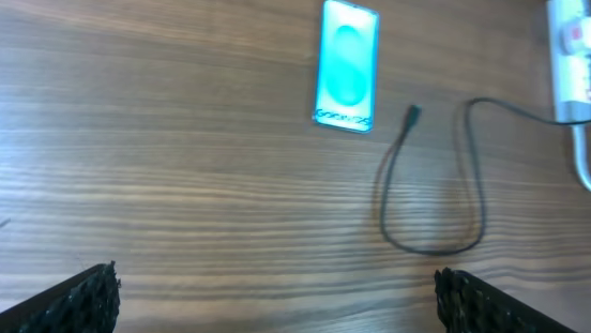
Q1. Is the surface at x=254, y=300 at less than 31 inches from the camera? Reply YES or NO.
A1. YES

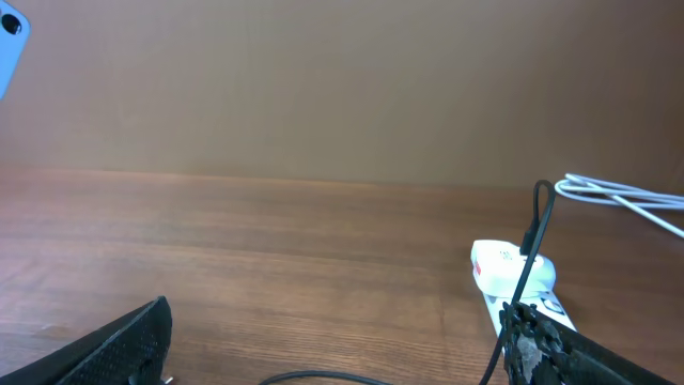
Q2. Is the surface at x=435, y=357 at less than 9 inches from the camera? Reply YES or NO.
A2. NO

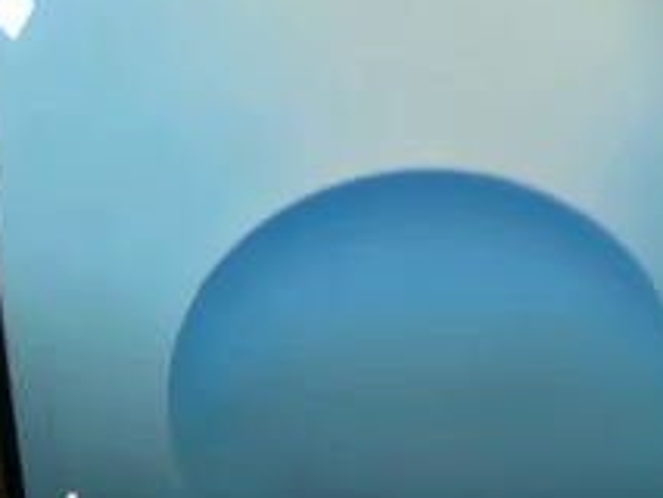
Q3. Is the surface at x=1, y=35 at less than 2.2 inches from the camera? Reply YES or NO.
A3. NO

